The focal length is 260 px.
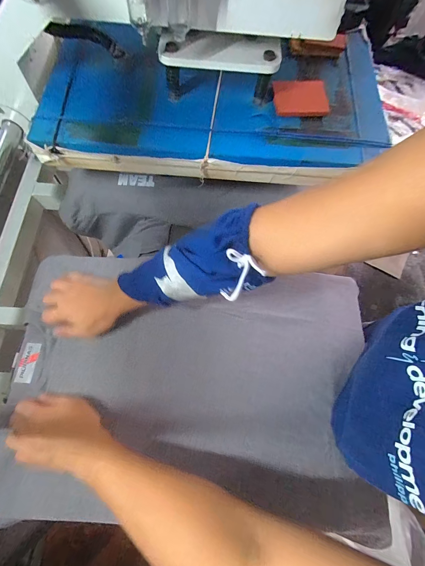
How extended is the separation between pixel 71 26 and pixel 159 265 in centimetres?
45.1

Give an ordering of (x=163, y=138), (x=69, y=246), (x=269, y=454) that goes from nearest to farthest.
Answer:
(x=269, y=454) < (x=163, y=138) < (x=69, y=246)

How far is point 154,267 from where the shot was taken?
1.172 feet

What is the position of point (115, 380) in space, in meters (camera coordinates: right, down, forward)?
(-0.156, 0.158, 0.389)

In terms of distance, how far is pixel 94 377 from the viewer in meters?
0.389

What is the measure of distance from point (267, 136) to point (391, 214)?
30.8cm

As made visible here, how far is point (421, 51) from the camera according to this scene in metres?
1.326

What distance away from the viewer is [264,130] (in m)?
0.455

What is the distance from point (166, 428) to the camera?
0.369 meters

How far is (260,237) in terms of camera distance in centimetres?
28.4

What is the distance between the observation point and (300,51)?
0.534 metres

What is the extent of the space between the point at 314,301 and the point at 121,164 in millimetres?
419

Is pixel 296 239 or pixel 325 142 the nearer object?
pixel 296 239

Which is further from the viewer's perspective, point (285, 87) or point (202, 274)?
point (285, 87)

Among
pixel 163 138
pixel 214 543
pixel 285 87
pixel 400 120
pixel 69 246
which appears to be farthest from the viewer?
pixel 400 120

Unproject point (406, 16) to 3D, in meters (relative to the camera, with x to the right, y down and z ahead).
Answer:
(1.019, -1.395, 1.529)

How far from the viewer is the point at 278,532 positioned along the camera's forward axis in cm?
20.6

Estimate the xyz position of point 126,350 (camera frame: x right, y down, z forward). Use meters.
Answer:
(-0.143, 0.114, 0.407)

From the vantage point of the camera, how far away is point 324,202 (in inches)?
9.84

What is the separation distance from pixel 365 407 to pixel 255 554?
211 millimetres

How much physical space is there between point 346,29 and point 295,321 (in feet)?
1.444

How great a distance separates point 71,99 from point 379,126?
53.3 centimetres

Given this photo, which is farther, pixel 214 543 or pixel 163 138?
pixel 163 138
